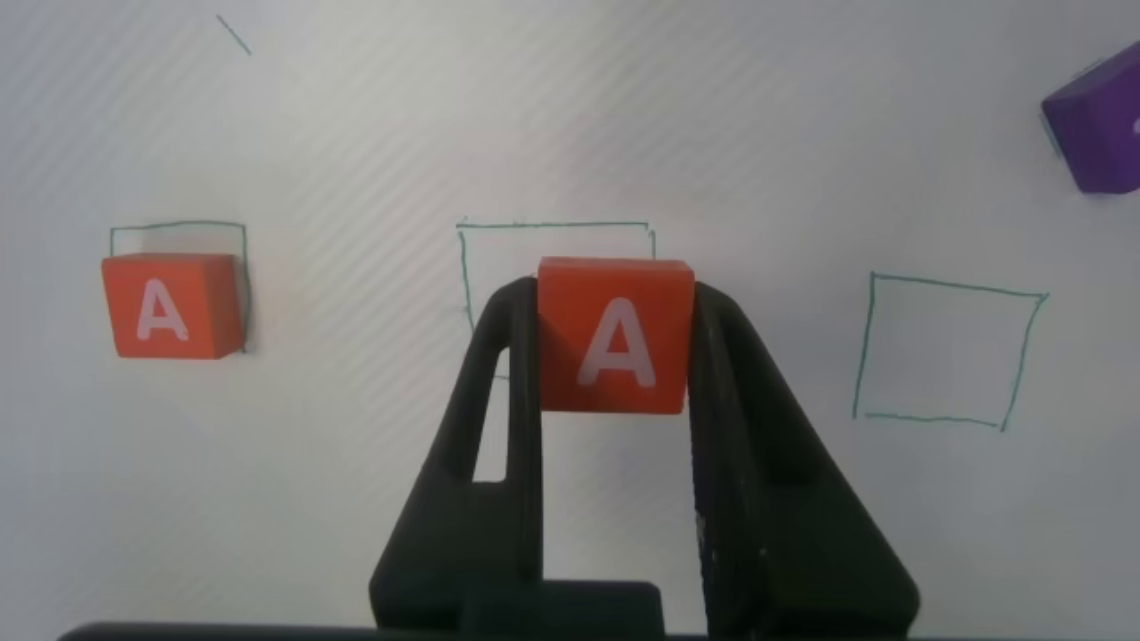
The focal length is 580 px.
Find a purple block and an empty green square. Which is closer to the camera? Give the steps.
Purple block: at (1096, 121), depth ≈ 14.7 cm
Empty green square: at (556, 232), depth ≈ 17.1 cm
Comparison: 14.7 < 17.1
Closer: purple block
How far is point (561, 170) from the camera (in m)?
0.17
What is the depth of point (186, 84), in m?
0.16
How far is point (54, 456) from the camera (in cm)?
19.5
